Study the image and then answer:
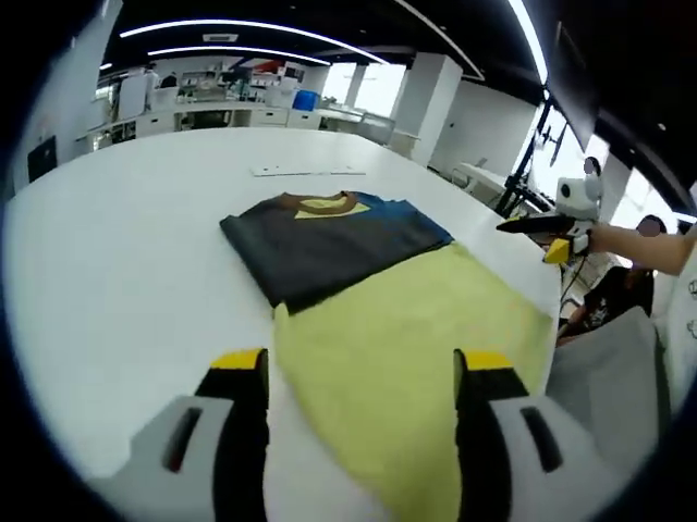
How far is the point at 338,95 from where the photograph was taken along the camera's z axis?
5.70m

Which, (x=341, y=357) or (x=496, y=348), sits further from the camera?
(x=496, y=348)

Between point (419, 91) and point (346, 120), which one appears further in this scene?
point (419, 91)

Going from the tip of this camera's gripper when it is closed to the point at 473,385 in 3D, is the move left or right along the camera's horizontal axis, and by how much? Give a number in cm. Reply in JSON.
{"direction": "right", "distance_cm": 5.1}

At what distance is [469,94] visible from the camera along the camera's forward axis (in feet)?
12.35

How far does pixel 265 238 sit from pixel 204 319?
0.12 meters

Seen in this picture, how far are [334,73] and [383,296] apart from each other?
7955mm

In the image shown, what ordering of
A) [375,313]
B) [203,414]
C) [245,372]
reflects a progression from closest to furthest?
[203,414] → [245,372] → [375,313]

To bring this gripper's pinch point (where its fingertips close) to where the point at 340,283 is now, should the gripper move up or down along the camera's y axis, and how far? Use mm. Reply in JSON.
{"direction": "up", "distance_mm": 23}

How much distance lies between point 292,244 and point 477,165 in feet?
11.51

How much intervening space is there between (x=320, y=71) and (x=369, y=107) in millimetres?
2743

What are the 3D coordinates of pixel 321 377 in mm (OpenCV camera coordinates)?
(-28, 91, 154)

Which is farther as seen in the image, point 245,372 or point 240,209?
point 240,209

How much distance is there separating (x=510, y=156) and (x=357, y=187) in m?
4.80

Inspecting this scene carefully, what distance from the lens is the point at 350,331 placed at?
0.20 metres

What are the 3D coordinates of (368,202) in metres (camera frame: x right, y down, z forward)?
(0.018, -0.099, 0.420)

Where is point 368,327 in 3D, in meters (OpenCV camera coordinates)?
(0.009, 0.066, 0.204)

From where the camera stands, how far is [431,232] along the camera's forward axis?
39.2cm

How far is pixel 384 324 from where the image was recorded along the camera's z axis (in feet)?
0.70

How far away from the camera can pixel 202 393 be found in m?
0.06

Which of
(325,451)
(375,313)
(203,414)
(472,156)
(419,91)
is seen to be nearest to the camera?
(203,414)

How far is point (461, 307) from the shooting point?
0.867ft

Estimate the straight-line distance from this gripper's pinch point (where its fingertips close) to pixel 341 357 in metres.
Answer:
0.06

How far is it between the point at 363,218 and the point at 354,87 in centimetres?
692.4

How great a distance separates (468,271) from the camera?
1.107 ft

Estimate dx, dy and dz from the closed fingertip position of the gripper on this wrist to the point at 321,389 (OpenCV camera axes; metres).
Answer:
(-0.024, 0.048, 0.022)

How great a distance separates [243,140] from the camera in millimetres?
600
